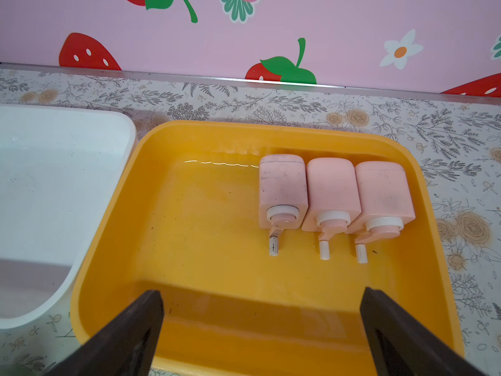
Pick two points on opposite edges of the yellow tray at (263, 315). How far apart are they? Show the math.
Physical span ≈ 35.7 cm
Edges: (90, 247), (442, 249)
Apparent span = sqrt((442 - 90)^2 + (249 - 247)^2) = 352 px
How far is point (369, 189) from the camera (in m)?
0.23
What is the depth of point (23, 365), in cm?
23.6
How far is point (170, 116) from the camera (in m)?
0.39
